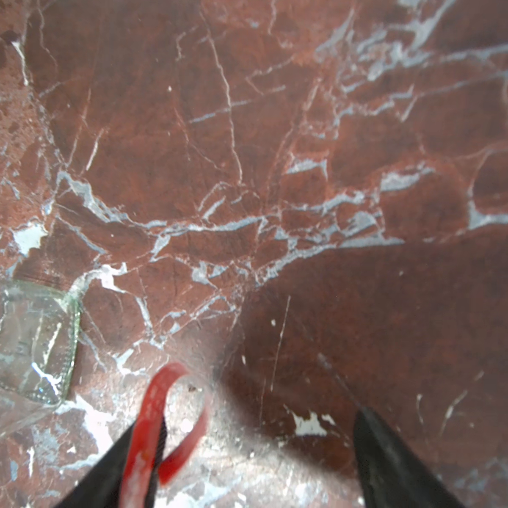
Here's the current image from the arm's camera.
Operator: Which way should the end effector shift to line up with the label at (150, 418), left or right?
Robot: left
